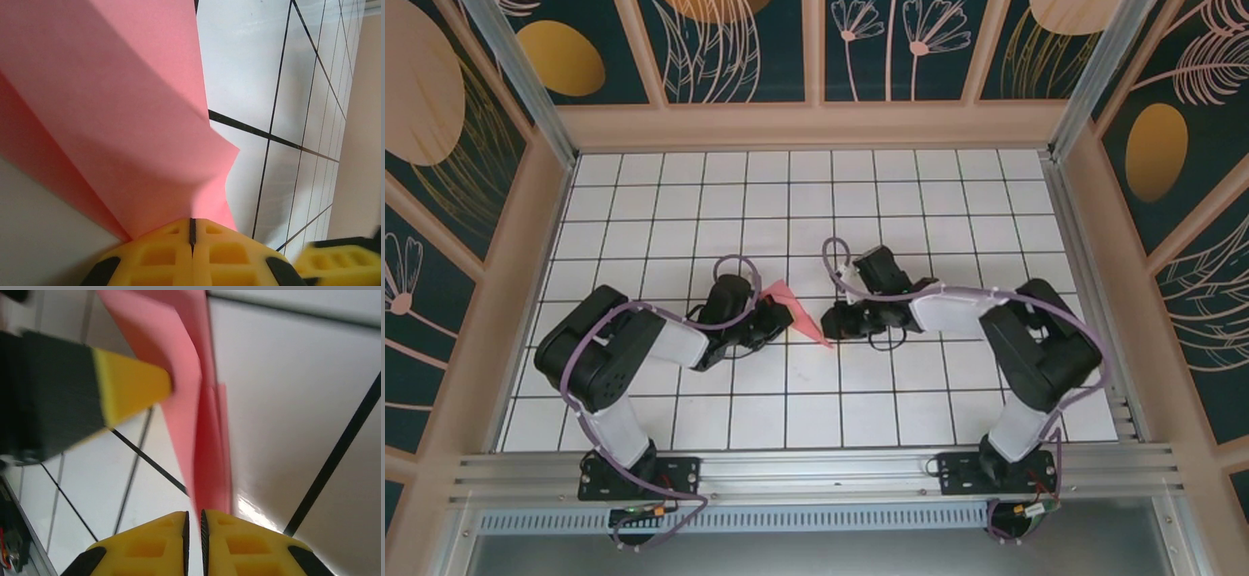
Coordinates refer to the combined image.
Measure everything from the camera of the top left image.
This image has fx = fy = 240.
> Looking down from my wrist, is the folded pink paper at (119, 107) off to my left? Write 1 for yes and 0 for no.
1
